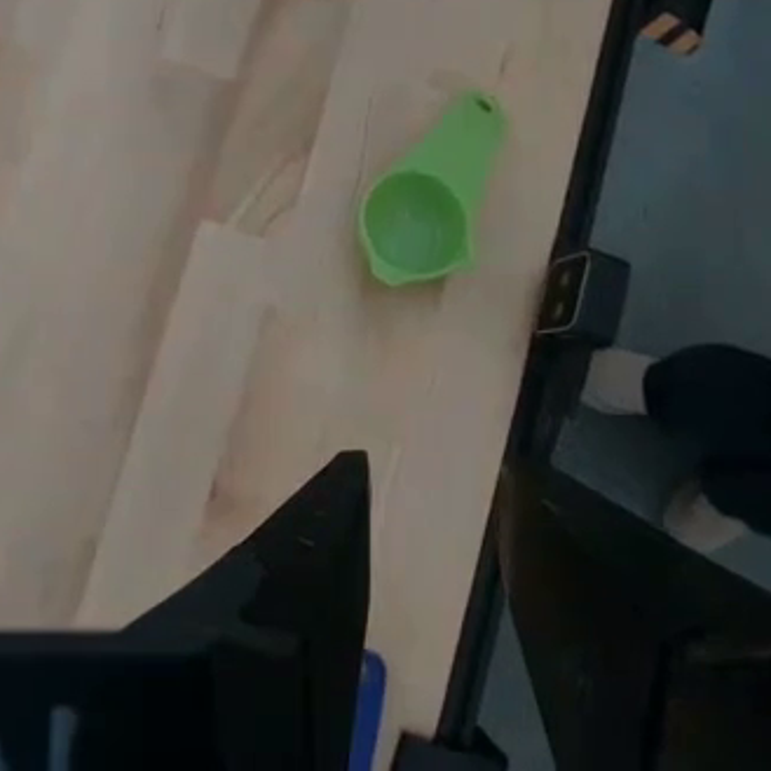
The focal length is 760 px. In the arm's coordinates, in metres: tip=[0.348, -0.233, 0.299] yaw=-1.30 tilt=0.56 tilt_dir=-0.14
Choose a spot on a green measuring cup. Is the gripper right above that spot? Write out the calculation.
Green measuring cup: pixel (425, 205)
Spot straight below the gripper: (257, 480)
Offset right in the picture ≈ 0.084 m
Offset up in the picture ≈ 0.147 m
Picture right, in the arm's axes = (cos(yaw), sin(yaw)) = (cos(-1.30), sin(-1.30)) = (0.267, -0.964)
Picture up, in the arm's axes = (-sin(yaw), cos(yaw)) = (0.964, 0.267)
Move = offset right × picture right + offset up × picture up = 0.084 × (0.267, -0.964) + 0.147 × (0.964, 0.267) = (0.164, -0.042) m
Goal = tip + move = (0.348, -0.233) + (0.164, -0.042) = (0.512, -0.275) m
Distance to move = √(0.164² + (-0.042)²) = 0.169 m
Lined up (within 0.02 m)? 0.169 ≥ 0.02, so no
